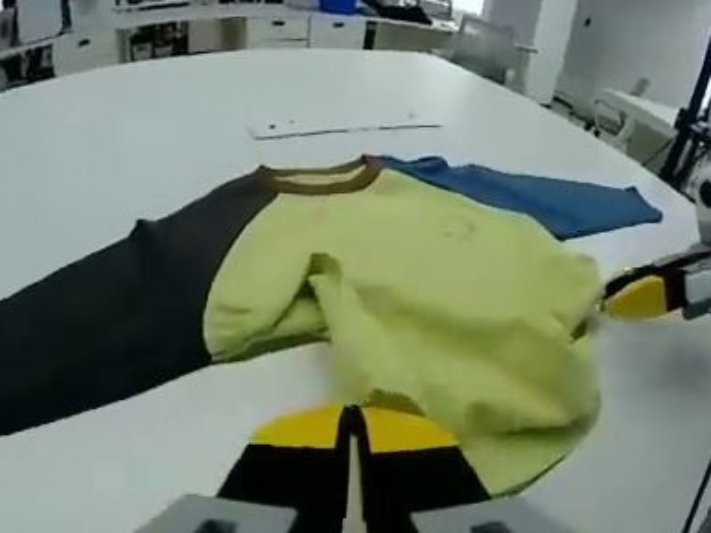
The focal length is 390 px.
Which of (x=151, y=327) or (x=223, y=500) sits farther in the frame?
(x=151, y=327)

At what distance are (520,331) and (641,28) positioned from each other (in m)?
5.026

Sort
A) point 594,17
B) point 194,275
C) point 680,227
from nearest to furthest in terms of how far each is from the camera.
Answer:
point 194,275 < point 680,227 < point 594,17

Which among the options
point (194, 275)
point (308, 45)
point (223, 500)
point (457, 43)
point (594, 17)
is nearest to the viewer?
point (223, 500)

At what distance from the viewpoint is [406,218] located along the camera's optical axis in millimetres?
342

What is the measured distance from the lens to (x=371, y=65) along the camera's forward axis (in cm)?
85.0

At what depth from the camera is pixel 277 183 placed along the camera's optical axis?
35.6 cm

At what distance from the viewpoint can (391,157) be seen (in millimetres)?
429

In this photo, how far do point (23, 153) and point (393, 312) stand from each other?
544mm

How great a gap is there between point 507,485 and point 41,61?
263.4 centimetres

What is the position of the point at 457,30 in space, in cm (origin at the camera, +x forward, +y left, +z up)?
(248.8, -79.2, 177.8)

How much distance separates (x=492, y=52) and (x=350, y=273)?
285.2 cm

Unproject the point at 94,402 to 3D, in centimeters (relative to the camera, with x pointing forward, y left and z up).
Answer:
(17.1, 14.4, -7.9)

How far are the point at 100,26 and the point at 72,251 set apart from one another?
210.6 cm

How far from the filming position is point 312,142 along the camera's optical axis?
46.2cm

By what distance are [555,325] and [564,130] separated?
2.140ft

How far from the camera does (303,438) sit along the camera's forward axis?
94 mm

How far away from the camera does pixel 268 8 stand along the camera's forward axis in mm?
2199

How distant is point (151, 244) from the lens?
0.271 metres

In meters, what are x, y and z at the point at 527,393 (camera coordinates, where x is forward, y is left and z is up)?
(0.199, -0.098, -0.074)

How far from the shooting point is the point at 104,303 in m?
0.221

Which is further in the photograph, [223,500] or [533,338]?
[533,338]

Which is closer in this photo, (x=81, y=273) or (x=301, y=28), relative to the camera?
(x=81, y=273)
